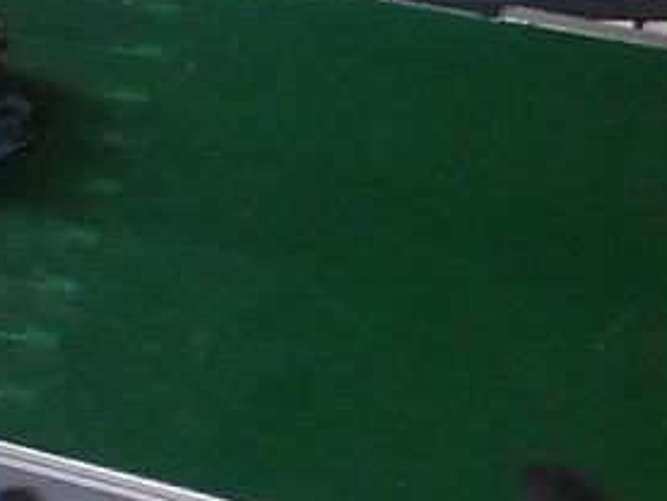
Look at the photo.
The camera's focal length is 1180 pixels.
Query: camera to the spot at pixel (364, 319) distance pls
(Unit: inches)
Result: 11.6in
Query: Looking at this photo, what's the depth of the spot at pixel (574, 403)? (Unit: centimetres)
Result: 28.4cm
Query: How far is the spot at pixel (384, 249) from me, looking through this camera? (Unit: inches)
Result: 11.9in
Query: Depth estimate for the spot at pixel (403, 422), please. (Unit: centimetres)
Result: 28.2cm
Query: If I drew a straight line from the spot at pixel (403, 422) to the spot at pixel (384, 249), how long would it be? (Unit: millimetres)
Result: 46mm
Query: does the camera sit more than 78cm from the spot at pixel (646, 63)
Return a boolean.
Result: False
